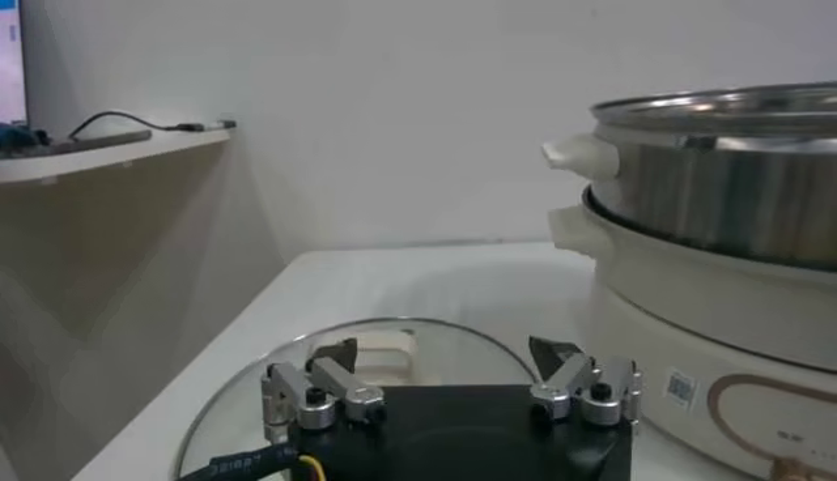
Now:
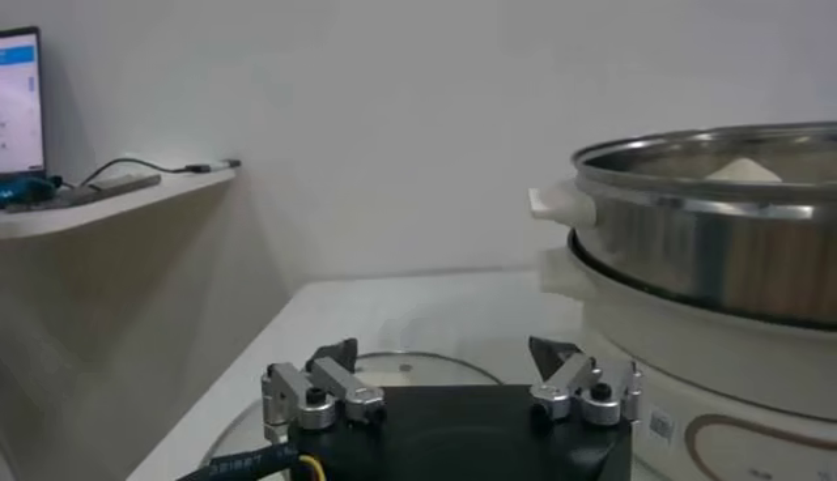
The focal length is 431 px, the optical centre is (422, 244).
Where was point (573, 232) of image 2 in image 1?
[589, 189]
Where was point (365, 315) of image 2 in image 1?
[364, 282]
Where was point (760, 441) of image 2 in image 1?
[788, 399]
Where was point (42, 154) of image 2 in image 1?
[25, 110]
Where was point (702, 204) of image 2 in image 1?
[737, 142]
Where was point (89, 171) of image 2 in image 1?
[75, 125]
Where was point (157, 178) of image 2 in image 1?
[148, 133]
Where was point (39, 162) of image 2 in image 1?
[22, 118]
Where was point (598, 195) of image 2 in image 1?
[621, 142]
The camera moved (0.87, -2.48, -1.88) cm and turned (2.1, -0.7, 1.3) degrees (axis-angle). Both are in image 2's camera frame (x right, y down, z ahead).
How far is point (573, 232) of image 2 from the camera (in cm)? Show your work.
Match in image 1: (589, 189)
Lens distortion: small
With the camera's turn undone = (589, 189) rotated by (-2.1, 0.7, -1.3) degrees = (593, 201)
Parallax in y = 201 - 232 = -31 px
Pixels from centre = 201 - 244 = -43 px
Depth = (focal length · move down - pixels from centre · move ahead) / parallax = (431 · (-2.48) - (-43) · (-1.88)) / (-31) = (-1068.88 - 80.84) / (-31) = -1149.72 / (-31) = 37.1 cm
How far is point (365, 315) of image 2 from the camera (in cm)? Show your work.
Match in image 1: (364, 282)
Lens distortion: small
With the camera's turn undone = (364, 282) rotated by (-2.1, 0.7, -1.3) degrees = (370, 299)
Parallax in y = 299 - 315 = -16 px
Pixels from centre = 299 - 244 = 55 px
Depth = (focal length · move down - pixels from centre · move ahead) / parallax = (431 · (-2.48) - 55 · (-1.88)) / (-16) = (-1068.88 - (-103.4)) / (-16) = -965.48 / (-16) = 60.3 cm
